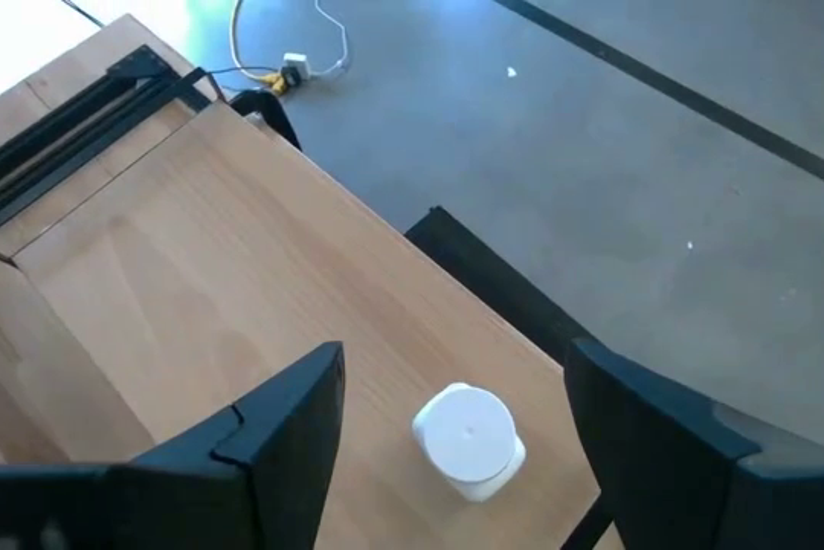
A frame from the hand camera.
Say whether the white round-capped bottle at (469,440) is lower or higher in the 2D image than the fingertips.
lower
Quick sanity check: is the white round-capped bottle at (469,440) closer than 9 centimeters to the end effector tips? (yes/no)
no
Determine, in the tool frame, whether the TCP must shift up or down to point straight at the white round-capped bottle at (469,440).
down
